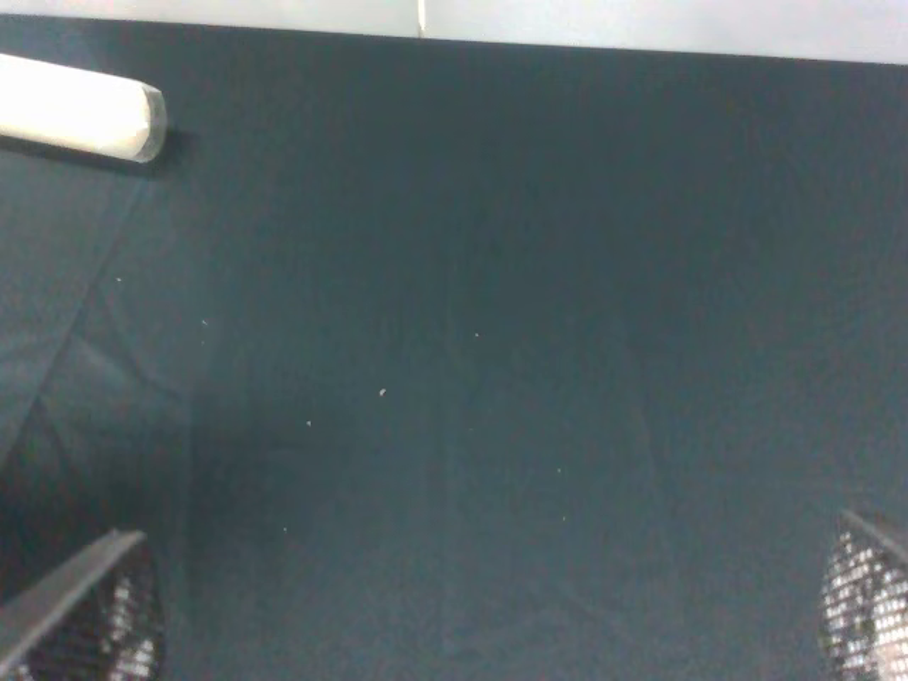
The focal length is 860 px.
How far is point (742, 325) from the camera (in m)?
0.47
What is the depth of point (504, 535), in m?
0.40
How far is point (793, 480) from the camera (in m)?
0.41
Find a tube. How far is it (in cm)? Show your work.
Pixel: (78, 121)
Endpoints: (72, 149), (88, 71)
Span in the image = sqrt((88 - 72)**2 + (149 - 71)**2) = 80 px
True span ~ 4.9 cm
Distance = focal length * true span / span in the image = 860 * 4.9 / 80 = 52.7 cm
